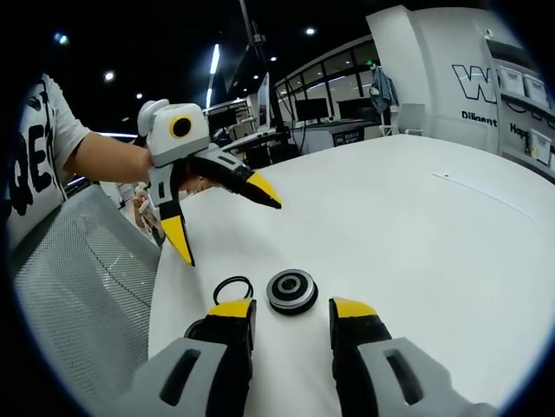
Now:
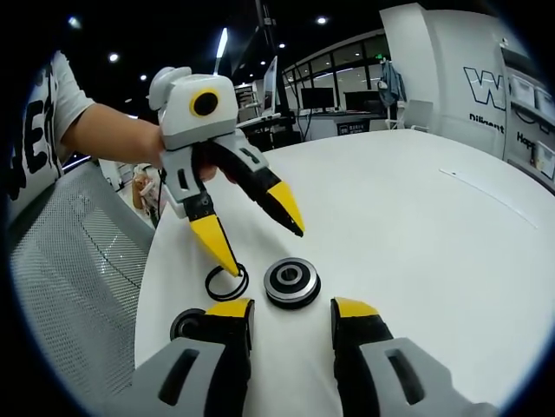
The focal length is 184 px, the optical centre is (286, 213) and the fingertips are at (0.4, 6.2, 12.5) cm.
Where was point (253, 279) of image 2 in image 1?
[257, 289]
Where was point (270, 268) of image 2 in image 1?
[272, 279]
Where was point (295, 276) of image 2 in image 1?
[294, 285]
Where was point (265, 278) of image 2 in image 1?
[268, 288]
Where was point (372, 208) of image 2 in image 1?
[365, 217]
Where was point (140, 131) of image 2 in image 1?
[133, 154]
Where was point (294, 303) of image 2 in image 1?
[294, 309]
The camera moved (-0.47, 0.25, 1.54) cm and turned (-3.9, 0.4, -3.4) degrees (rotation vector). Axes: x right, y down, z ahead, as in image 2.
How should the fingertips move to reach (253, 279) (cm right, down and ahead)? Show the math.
In image 1: (257, 289)
Lens distortion: small
Without the rotation = (257, 289) rotated by (3.9, -0.4, 3.4) degrees = (252, 273)
Shift in y = 273 - 279 = -6 px, too small to triangulate
Depth by eye ≈ 16.0 cm
Right of the camera ≈ -3.0 cm
Down from the camera ≈ 6.0 cm
From the fingertips = (right, down, depth) - fingertips = (-3.0, 6.0, 16.0) - (0.4, 6.2, 12.5) = (-3.4, -0.2, 3.5) cm
Between the fingers? no
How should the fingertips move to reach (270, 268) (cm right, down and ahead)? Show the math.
In image 1: (272, 279)
Lens distortion: small
Without the rotation = (272, 279) rotated by (3.9, -0.4, 3.4) degrees = (268, 264)
Shift in y = 264 - 268 = -4 px, too small to triangulate
Depth by eye ≈ 14.7 cm
Right of the camera = (x - centre x) × depth / focal length = (270 - 286) × 14.7 / 184 = -1.3 cm
Down from the camera = (y - centre y) × depth / focal length = (268 - 213) × 14.7 / 184 = 4.4 cm
From the fingertips = (right, down, depth) - fingertips = (-1.3, 4.4, 14.7) - (0.4, 6.2, 12.5) = (-1.7, -1.8, 2.2) cm
Between the fingers? no
